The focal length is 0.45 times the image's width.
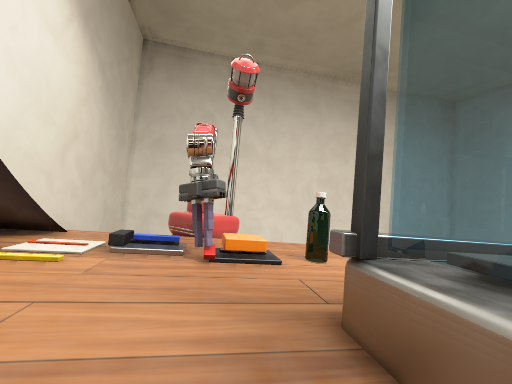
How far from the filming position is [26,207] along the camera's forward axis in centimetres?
73.1

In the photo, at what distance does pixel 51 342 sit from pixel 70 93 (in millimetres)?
2572

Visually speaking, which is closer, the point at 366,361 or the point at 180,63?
the point at 366,361

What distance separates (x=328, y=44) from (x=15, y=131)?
3.884 metres

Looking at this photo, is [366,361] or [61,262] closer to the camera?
[366,361]

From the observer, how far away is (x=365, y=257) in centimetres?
32.2

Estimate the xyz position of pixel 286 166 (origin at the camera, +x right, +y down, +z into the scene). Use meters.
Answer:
(0.552, -0.462, 4.341)

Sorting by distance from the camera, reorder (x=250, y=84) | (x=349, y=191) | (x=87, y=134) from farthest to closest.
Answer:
(x=349, y=191) > (x=87, y=134) > (x=250, y=84)

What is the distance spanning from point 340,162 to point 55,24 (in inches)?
166.27

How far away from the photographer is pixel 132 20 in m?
3.385

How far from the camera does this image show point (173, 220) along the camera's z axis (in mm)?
1306

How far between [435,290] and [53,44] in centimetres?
267.1

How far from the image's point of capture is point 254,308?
14.74 inches

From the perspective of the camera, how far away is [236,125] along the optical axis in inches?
55.11

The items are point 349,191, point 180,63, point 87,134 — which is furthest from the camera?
point 349,191

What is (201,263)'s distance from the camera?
0.612 meters

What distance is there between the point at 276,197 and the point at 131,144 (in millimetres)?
2546

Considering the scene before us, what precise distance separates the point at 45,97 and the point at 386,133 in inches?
203.38

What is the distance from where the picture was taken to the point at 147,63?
392.0cm

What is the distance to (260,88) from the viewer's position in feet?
14.083

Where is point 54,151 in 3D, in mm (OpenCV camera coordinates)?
(-1669, -335, 1986)

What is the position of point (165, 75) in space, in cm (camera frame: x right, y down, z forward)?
(-149.9, -192.9, 397.0)

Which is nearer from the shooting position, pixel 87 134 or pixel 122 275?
pixel 122 275
